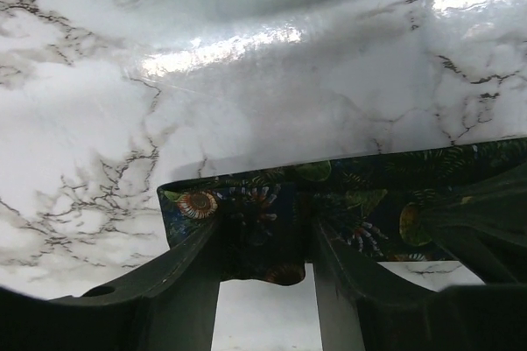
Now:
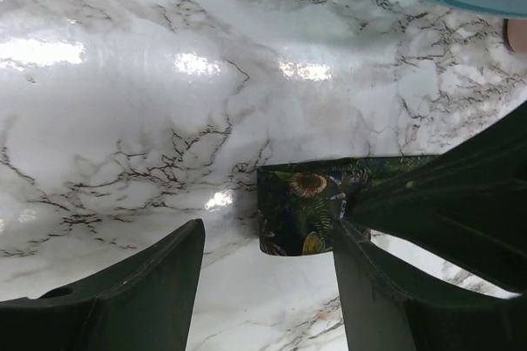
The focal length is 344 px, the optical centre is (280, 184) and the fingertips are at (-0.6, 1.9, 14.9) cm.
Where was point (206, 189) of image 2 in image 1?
[150, 215]
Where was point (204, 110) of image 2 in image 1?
[124, 137]
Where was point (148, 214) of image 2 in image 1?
[105, 237]
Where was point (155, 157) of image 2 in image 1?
[94, 188]
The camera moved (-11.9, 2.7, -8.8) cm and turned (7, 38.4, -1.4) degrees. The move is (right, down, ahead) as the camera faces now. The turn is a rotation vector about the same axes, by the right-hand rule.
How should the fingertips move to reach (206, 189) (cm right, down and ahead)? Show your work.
Same point in image 1: (150, 215)
Lens distortion: small
With the camera's turn undone = (150, 215) rotated by (-7, -38.4, 1.4) degrees = (-312, 295)
Parallax in x = -312 - 206 = -518 px
Pixels from centre = -312 - 280 = -592 px
Depth = (focal length * move right - pixels from centre * move ahead) / parallax = (344 * (-11.9) - (-592) * (-8.8)) / (-518) = (-4093.6 - 5209.6) / (-518) = -9303.2 / (-518) = 18.0 cm
Right of the camera = (x - centre x) * depth / focal length = (206 - 280) * 18.0 / 344 = -3.9 cm
Down from the camera = (y - centre y) * depth / focal length = (189 - 184) * 18.0 / 344 = 0.3 cm
From the fingertips = (right, down, depth) - fingertips = (-3.9, 0.3, 18.0) - (-0.6, 1.9, 14.9) = (-3.3, -1.6, 3.1) cm
If I closed now, would that point be between the fingertips? no
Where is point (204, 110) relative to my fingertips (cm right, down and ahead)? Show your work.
Same point in image 1: (124, 137)
Lens distortion: small
With the camera's turn undone = (124, 137) rotated by (-7, -38.4, 1.4) degrees = (-376, 145)
Parallax in x = -376 - 204 = -580 px
Pixels from centre = -376 - 280 = -656 px
Depth = (focal length * move right - pixels from centre * move ahead) / parallax = (344 * (-11.9) - (-656) * (-8.8)) / (-580) = (-4093.6 - 5772.8) / (-580) = -9866.4 / (-580) = 17.0 cm
Right of the camera = (x - centre x) * depth / focal length = (204 - 280) * 17.0 / 344 = -3.8 cm
Down from the camera = (y - centre y) * depth / focal length = (110 - 184) * 17.0 / 344 = -3.7 cm
From the fingertips = (right, down, depth) - fingertips = (-3.8, -3.7, 17.0) - (-0.6, 1.9, 14.9) = (-3.2, -5.6, 2.1) cm
If I closed now, would that point be between the fingertips? no
